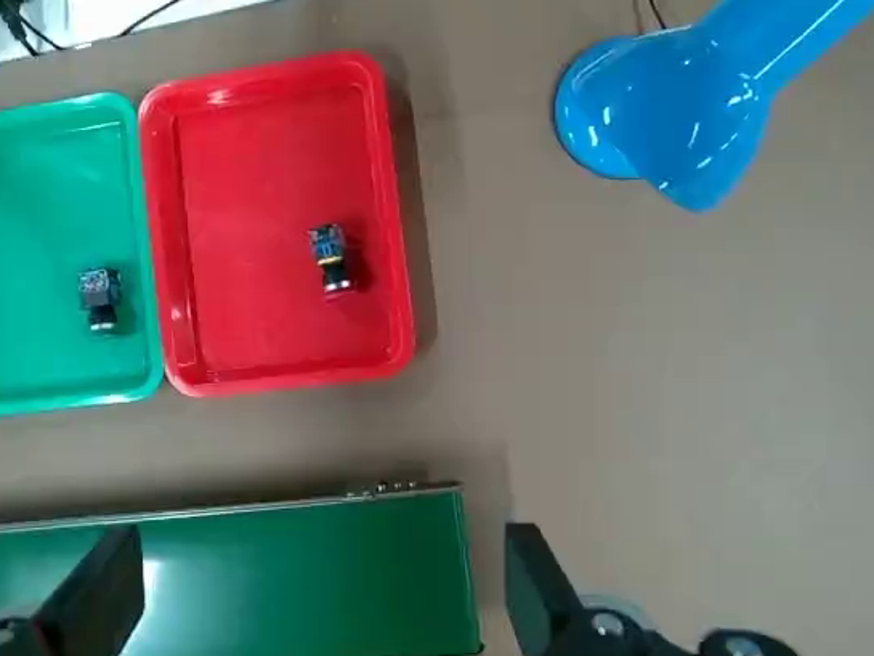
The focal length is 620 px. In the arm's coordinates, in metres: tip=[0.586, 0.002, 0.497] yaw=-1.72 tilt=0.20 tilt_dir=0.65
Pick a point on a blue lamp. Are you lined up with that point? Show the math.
Blue lamp: pixel (666, 108)
Spot straight below the gripper: (426, 374)
Error right in the image ≈ 0.142 m
Error up in the image ≈ 0.164 m
Image right, in the arm's axes = (cos(yaw), sin(yaw)) = (cos(-1.72), sin(-1.72)) = (-0.149, -0.989)
Image up, in the arm's axes = (-sin(yaw), cos(yaw)) = (0.989, -0.149)
Move = error right × image right + error up × image up = 0.142 × (-0.149, -0.989) + 0.164 × (0.989, -0.149) = (0.141, -0.165) m
Target = tip + move = (0.586, 0.002) + (0.141, -0.165) = (0.727, -0.163) m
Length of the move = √(0.141² + (-0.165)²) = 0.217 m
Lined up (within 0.02 m)? 0.217 ≥ 0.02, so no
